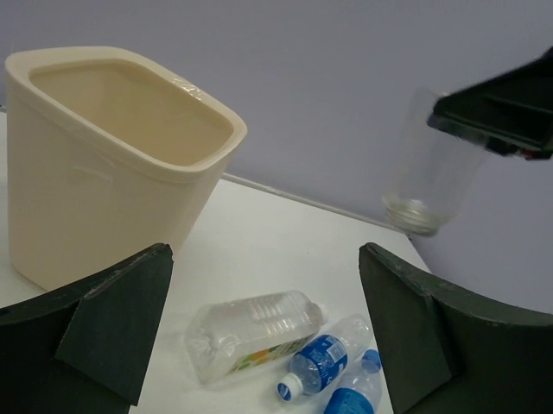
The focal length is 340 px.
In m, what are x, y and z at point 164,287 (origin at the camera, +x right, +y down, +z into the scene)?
(-0.048, 0.032, 0.141)

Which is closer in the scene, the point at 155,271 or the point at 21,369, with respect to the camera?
the point at 21,369

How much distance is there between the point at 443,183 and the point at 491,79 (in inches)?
3.33

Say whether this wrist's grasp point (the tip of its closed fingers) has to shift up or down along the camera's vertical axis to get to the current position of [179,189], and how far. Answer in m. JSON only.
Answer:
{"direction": "up", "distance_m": 0.036}

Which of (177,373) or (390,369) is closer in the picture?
(390,369)

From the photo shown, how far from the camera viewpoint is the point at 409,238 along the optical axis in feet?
3.75

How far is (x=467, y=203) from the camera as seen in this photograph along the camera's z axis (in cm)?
100.2

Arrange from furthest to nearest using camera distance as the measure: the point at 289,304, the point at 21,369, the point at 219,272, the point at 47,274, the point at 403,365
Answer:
1. the point at 219,272
2. the point at 289,304
3. the point at 47,274
4. the point at 403,365
5. the point at 21,369

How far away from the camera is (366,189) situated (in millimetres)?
985

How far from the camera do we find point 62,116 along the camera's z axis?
270 mm

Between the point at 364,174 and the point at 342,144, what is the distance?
131 millimetres

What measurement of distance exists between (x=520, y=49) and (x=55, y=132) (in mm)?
948

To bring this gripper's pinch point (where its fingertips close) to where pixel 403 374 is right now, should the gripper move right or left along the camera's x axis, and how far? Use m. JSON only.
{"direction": "right", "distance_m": 0.044}

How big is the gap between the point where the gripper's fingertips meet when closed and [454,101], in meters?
0.20

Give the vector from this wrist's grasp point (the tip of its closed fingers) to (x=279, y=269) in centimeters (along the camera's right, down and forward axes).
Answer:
(0.7, 9.8, 52.0)

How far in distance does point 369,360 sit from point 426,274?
0.51 meters

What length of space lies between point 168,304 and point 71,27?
20.02 inches

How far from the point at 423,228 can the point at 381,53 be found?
1.794 feet

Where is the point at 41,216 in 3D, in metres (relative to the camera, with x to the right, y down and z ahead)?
(-0.240, 0.004, 0.338)

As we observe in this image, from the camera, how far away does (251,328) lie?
441 millimetres

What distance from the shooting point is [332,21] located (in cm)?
65.9

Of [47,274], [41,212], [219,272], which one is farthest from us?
[219,272]

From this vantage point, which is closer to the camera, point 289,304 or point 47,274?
point 47,274

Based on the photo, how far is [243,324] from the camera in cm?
43.9

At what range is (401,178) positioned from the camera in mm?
305

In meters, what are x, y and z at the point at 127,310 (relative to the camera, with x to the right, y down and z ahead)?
(-0.048, 0.031, 0.106)

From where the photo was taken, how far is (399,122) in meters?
0.85
